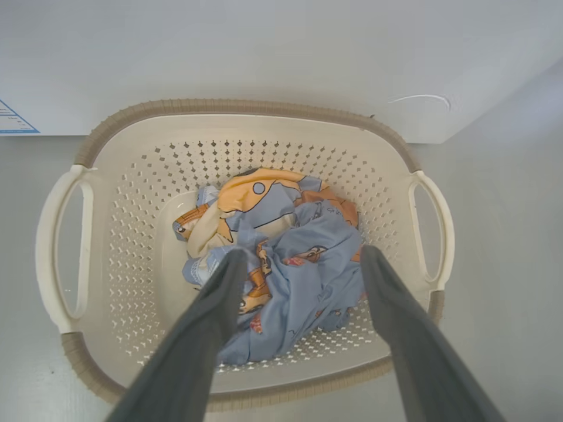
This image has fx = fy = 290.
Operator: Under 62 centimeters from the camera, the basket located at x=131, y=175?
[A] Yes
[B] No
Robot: A
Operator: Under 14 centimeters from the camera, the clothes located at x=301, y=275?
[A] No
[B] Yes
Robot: A
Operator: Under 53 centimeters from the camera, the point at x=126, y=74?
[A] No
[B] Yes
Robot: B
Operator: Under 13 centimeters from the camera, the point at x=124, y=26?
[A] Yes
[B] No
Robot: B
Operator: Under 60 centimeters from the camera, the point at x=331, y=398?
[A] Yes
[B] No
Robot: A
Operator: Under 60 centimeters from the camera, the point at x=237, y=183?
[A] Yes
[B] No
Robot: A
